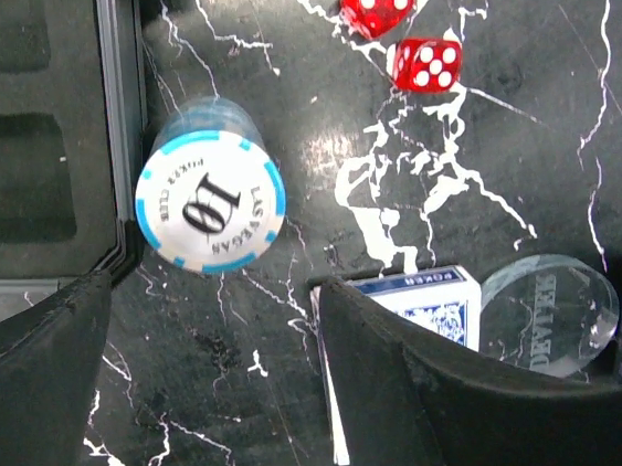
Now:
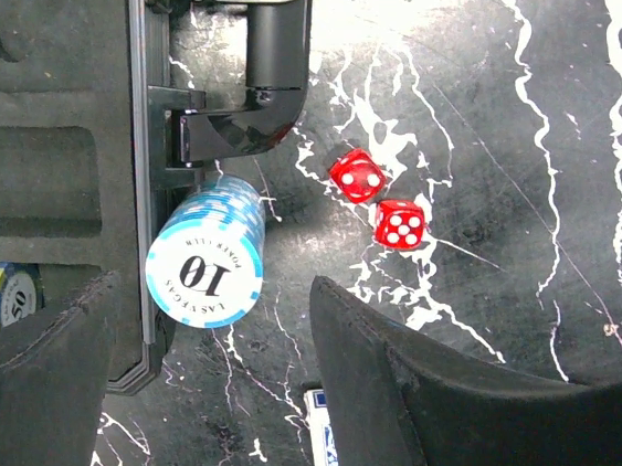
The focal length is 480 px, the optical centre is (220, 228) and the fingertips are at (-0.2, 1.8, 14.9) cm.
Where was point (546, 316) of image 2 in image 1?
[586, 178]
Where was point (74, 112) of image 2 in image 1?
out of view
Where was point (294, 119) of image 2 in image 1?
out of view
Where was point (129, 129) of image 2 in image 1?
out of view
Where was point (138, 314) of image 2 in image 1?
[110, 182]
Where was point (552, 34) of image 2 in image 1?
out of view
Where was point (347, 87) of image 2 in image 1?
out of view
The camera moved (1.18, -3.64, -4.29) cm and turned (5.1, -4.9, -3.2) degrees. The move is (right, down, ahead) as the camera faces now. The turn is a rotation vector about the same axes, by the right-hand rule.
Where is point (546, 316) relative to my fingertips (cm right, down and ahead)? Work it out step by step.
In image 1: (586, 178)
Lens distortion: small
Without the rotation = (586, 178) rotated by (-5.1, 4.9, 3.2) degrees = (655, 242)
Disparity in x = 655 - 546 = 109 px
Pixels from centre = 655 - 220 = 435 px
Depth = (focal length * move right - pixels from centre * move ahead) / disparity = (480 * 1.18 - 435 * (-4.29)) / 109 = (566.4 - (-1866.15)) / 109 = 2432.55 / 109 = 22.3 cm
Right of the camera ≈ 15.4 cm
Down from the camera ≈ 4.2 cm
Offset = (right, down, depth) - fingertips = (15.4, 4.2, 22.3) - (-0.2, 1.8, 14.9) = (15.6, 2.4, 7.4) cm
Between the fingers? no
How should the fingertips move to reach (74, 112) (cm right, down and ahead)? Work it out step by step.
In image 1: out of view, so can't triangulate
Depth by eye ≈ 16.4 cm
Right of the camera = (x - centre x) * depth / focal length = (74 - 220) * 16.4 / 480 = -5.0 cm
Down from the camera = (y - centre y) * depth / focal length = (112 - 228) * 16.4 / 480 = -4.0 cm
Offset = (right, down, depth) - fingertips = (-5.0, -4.0, 16.4) - (-0.2, 1.8, 14.9) = (-4.8, -5.8, 1.5) cm
Between the fingers? no
